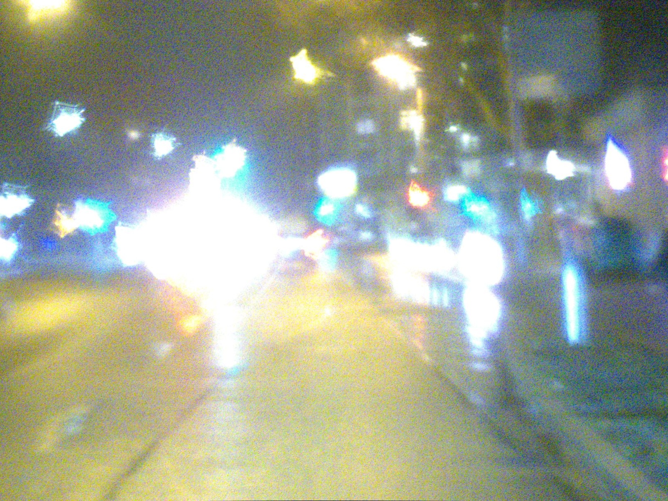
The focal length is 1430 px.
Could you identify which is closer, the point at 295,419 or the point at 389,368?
the point at 295,419

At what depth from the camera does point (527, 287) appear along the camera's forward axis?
122 ft

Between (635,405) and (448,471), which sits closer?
(448,471)

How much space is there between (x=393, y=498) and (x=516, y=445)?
2.14 metres

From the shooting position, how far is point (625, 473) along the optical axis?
8.27 metres

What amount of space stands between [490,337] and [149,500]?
27.8 meters

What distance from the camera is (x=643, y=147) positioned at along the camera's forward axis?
35923 mm

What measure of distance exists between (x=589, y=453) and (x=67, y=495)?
3.36 m

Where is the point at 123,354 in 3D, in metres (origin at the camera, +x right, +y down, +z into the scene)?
(-2.49, 1.23, 16.91)

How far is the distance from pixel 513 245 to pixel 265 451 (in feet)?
79.5

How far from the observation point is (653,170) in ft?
113

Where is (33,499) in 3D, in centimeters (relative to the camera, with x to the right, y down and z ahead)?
(-162, 133, 769)

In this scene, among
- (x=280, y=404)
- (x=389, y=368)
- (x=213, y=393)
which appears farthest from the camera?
(x=389, y=368)

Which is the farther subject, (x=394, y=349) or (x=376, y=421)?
(x=394, y=349)

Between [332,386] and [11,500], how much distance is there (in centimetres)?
598

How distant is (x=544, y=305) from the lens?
3314 cm

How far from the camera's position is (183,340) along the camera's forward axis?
18.3m

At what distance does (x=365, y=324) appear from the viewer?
844 inches

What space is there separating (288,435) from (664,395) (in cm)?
315

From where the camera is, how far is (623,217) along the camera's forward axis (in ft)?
114

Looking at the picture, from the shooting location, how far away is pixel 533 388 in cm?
1288

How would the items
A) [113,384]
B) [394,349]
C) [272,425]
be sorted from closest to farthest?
1. [272,425]
2. [113,384]
3. [394,349]

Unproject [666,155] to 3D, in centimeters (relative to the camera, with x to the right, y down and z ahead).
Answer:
(767, -217, 3307)
